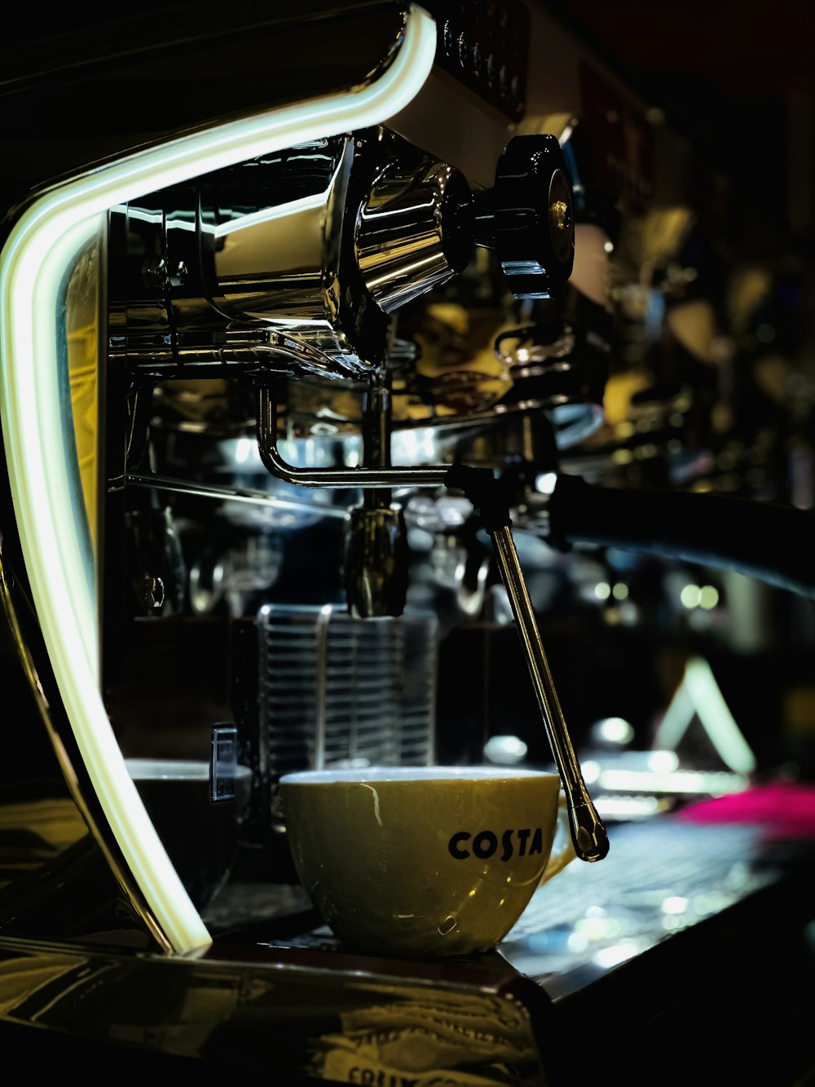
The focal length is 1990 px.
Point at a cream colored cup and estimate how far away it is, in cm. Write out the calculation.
Position in the image: (423, 851)
Edge pixels: (292, 854), (573, 849)
Size in the image = √((573 − 292)² + (854 − 849)²) = 281 px
Physical size ≈ 11.4 cm
Depth = focal length × physical size / size in the image = 1990 × 11.4 / 281 = 80.7 cm
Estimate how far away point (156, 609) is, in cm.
89.9
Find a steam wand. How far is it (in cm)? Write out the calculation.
Position in the image: (536, 656)
Edge pixels: (474, 467), (598, 859)
Size in the image = √((598 − 474)² + (859 − 467)²) = 411 px
Physical size ≈ 16.1 cm
Depth = focal length × physical size / size in the image = 1990 × 16.1 / 411 = 78.0 cm
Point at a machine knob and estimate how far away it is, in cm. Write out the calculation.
Position in the image: (528, 218)
Edge pixels: (526, 137), (533, 296)
Size in the image = √((533 − 526)² + (296 − 137)²) = 159 px
Physical size ≈ 6.5 cm
Depth = focal length × physical size / size in the image = 1990 × 6.5 / 159 = 81.4 cm
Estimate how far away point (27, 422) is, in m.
0.824
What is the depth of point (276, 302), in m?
0.810
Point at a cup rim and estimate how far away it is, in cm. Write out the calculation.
Position in the image: (409, 774)
Edge pixels: (279, 779), (557, 774)
Size in the image = √((557 − 279)² + (779 − 774)²) = 278 px
Physical size ≈ 11.9 cm
Depth = focal length × physical size / size in the image = 1990 × 11.9 / 278 = 85.2 cm
